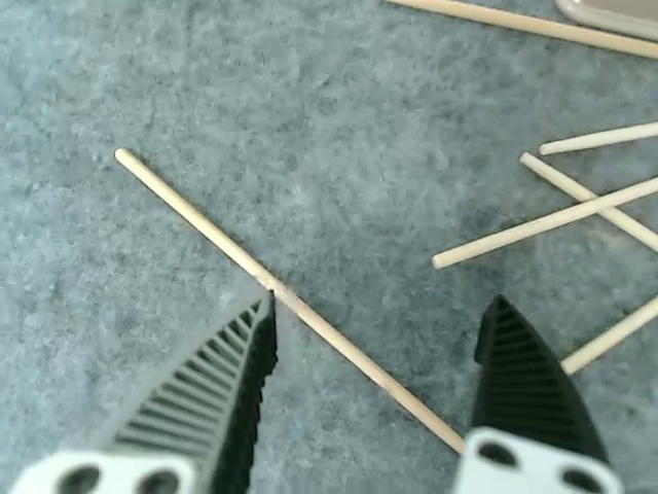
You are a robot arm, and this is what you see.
Distance from the point at column 290, row 469 to the point at column 175, row 326 (cm)? Answer in a sentence.
The Euclidean distance from the point at column 175, row 326 to the point at column 290, row 469 measures 7.0 centimeters.

Find the depth of the point at column 87, row 33. Measure in cm. Answer in a sentence.
The camera sees the point at column 87, row 33 at a depth of 19.6 centimeters.

I want to know how far the point at column 175, row 326 is from the camera. Measure in cm. Answer in a sentence.
From where the picture was taken, the point at column 175, row 326 is about 18.0 centimeters away.

how far the point at column 87, row 33 from the point at column 354, row 217
Measure in cm. Answer in a sentence.
Taking depth into account, the point at column 87, row 33 and the point at column 354, row 217 are 13.7 centimeters apart.

Kindly provide the distance between the point at column 537, row 252 and the point at column 582, row 290. Measure in cm. Answer in a sentence.
The point at column 537, row 252 and the point at column 582, row 290 are 2.3 centimeters apart.

